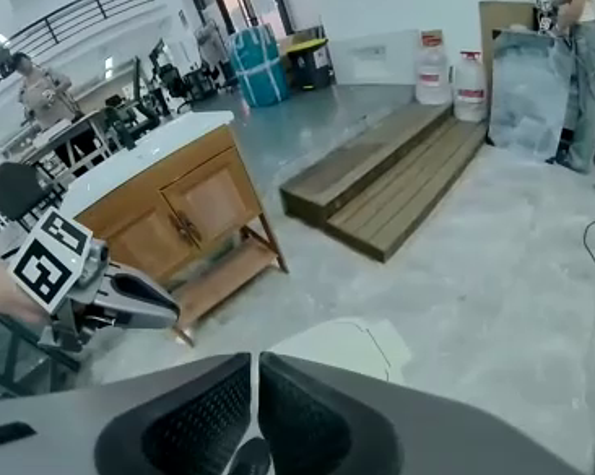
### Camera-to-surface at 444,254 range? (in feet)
3.5 feet

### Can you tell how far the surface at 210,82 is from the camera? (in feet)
16.4 feet

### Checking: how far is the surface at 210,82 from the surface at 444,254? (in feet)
19.8 feet

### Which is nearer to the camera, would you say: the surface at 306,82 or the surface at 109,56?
the surface at 306,82

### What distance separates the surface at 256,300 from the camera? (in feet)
3.7 feet

